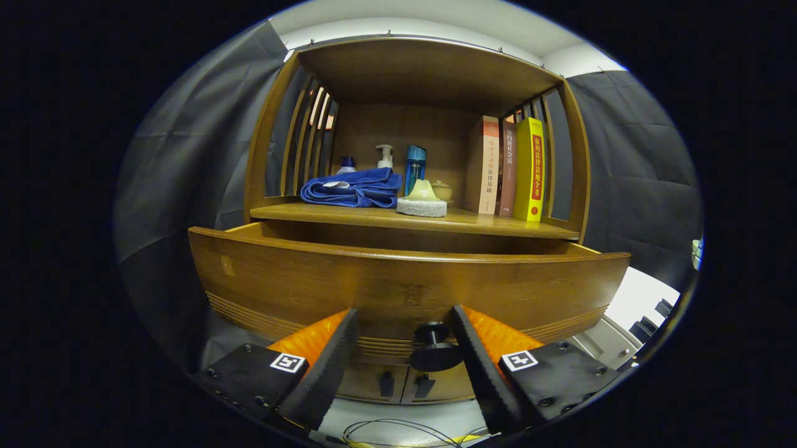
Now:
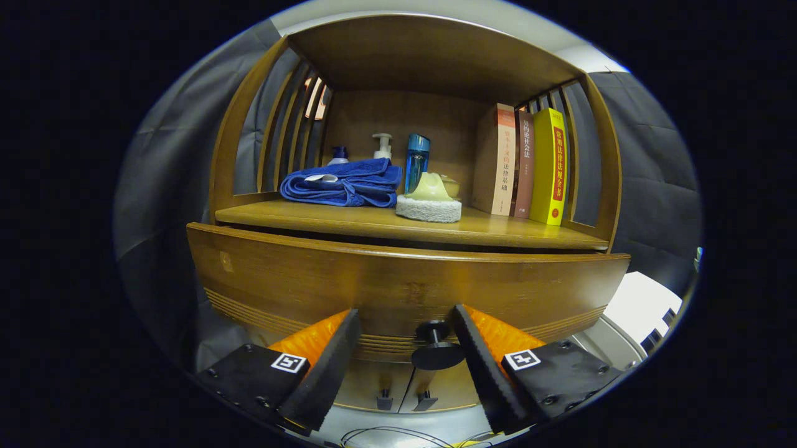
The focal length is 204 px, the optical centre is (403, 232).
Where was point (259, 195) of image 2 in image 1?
[283, 198]
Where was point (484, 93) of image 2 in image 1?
[474, 104]
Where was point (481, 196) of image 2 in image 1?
[471, 199]
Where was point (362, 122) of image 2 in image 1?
[366, 134]
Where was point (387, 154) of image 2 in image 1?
[389, 163]
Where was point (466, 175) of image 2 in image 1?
[459, 180]
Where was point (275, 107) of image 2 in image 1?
[293, 122]
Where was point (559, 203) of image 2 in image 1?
[538, 202]
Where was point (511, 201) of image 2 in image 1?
[496, 202]
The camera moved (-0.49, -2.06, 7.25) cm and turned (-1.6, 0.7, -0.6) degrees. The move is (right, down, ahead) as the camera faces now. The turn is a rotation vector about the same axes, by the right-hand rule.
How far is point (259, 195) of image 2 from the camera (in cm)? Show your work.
In image 1: (283, 198)
Lens distortion: too large to triangulate
Depth by eye ≈ 26.6 cm
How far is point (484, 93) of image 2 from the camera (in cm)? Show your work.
In image 1: (474, 104)
Lens distortion: too large to triangulate
Depth by eye ≈ 39.4 cm
